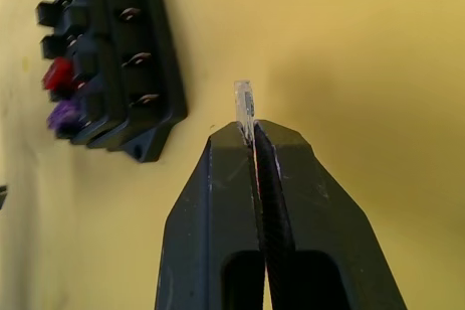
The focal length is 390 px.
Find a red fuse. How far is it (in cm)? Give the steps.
Pixel: (59, 76)
Opposite edges: (58, 57), (58, 91)
Apparent size = 91 - 57 = 34 px
Real size ~ 1.2 cm
Depth = focal length * real size / apparent size = 390 * 1.2 / 34 = 13.8 cm
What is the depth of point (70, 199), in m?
0.214
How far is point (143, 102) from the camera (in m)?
0.142
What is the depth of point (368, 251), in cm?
6.2
